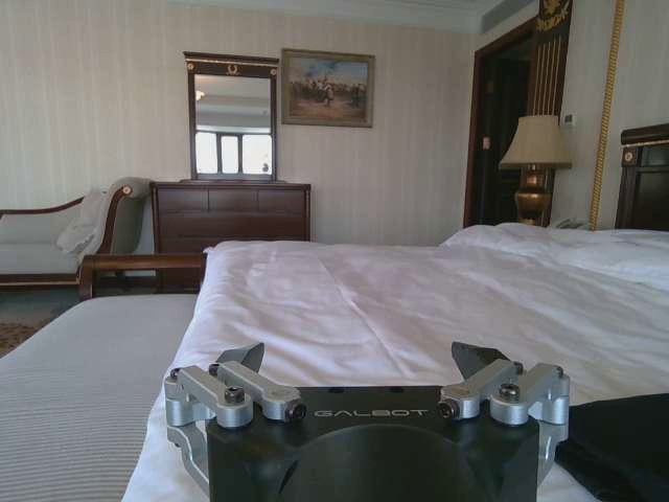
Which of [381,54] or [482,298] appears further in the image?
[381,54]

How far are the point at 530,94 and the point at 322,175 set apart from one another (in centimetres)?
173.1

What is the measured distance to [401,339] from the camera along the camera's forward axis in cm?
62.9

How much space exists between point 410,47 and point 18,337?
11.781 feet

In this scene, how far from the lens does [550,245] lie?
149.6 centimetres

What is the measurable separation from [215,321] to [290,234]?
2.456m

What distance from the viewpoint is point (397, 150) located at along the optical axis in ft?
12.294

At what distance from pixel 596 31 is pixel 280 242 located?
233.4cm

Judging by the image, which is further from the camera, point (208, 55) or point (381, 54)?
point (381, 54)

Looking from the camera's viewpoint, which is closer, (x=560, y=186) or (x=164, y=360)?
(x=164, y=360)

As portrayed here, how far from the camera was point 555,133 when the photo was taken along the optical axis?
8.168ft

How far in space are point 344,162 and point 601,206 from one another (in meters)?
2.021

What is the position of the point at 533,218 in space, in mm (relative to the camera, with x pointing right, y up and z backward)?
(1284, 252, -2689)

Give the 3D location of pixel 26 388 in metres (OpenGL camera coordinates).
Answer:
(-0.625, -0.265, -0.821)

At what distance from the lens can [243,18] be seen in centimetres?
329.7

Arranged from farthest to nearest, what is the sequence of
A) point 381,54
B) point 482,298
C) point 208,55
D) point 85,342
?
point 381,54 → point 208,55 → point 85,342 → point 482,298

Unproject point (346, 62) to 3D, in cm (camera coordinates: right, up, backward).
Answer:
(7.9, 166.1, -350.9)

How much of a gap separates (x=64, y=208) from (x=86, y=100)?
0.853 metres

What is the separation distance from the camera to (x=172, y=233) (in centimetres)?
299.1

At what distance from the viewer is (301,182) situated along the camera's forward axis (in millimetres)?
3612

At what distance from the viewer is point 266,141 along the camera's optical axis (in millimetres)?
3459

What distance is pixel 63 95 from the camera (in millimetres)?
3129

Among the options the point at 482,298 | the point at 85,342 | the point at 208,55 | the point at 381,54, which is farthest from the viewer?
the point at 381,54
